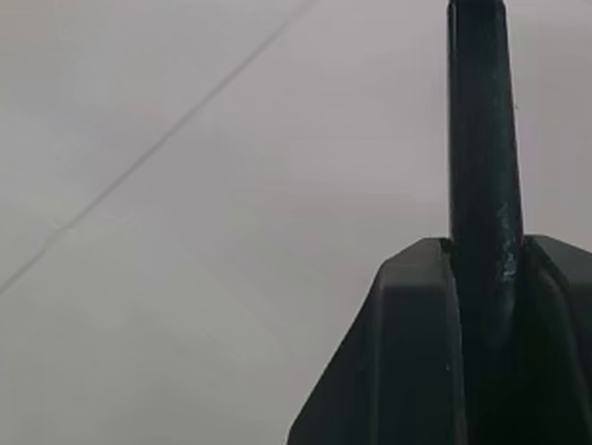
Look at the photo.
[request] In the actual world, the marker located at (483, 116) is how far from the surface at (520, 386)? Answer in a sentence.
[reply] The real-world distance between the marker located at (483, 116) and the surface at (520, 386) is approximately 3.6 centimetres.
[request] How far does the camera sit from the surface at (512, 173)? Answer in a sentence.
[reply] The distance from the camera to the surface at (512, 173) is 9.1 centimetres.
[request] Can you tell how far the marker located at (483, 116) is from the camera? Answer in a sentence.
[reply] In this image, the depth of the marker located at (483, 116) is roughly 9.6 centimetres.
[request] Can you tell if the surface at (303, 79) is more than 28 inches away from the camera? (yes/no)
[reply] No
